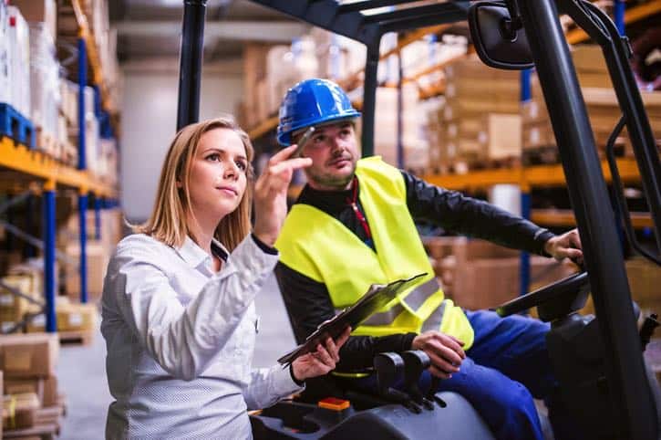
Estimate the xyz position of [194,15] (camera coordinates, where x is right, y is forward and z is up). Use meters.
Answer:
(-0.49, 2.50, 0.73)

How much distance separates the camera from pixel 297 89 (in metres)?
2.67

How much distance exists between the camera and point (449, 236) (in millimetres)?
8727

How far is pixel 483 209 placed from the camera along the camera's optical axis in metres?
2.96

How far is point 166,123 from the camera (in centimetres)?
2134

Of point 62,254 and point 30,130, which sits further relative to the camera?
point 62,254

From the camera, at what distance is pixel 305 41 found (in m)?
11.7

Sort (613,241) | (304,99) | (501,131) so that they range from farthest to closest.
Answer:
(501,131)
(304,99)
(613,241)

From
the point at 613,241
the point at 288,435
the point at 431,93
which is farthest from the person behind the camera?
the point at 431,93

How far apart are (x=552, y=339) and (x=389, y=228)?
2.97 ft

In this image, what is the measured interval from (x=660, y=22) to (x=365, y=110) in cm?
396

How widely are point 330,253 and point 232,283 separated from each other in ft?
3.69

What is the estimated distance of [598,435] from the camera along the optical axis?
1874 mm

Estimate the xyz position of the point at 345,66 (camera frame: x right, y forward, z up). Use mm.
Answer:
(231, 10406, 2291)

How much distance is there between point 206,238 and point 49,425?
2535 millimetres

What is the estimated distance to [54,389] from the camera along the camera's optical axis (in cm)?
420

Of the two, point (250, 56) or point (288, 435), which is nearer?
point (288, 435)

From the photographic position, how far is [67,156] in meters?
5.92

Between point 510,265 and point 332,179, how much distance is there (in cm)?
456

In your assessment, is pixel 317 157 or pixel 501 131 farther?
pixel 501 131

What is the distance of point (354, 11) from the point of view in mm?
2977

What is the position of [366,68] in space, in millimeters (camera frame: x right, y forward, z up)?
(170, 3336, 726)

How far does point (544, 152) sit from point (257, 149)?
13887 mm
